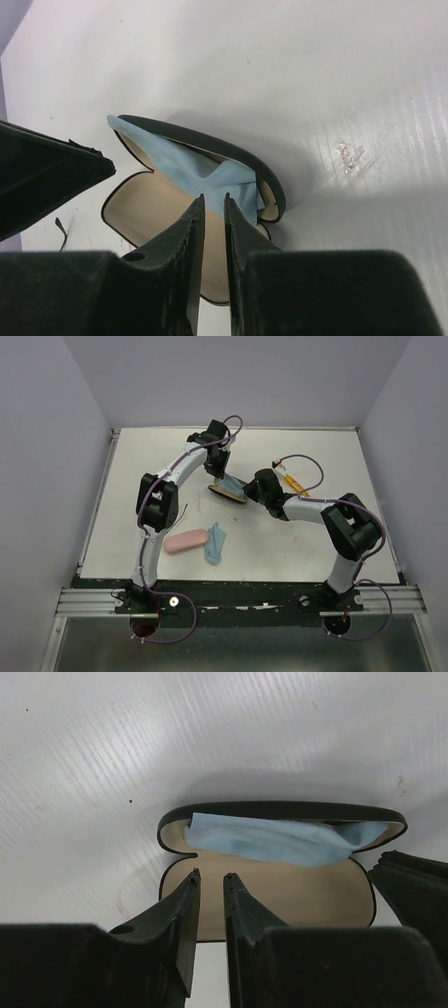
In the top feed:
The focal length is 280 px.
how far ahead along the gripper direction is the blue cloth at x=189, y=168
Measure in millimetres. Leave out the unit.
36
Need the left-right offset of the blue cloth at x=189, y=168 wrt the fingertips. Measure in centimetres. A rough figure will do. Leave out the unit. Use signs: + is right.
-2
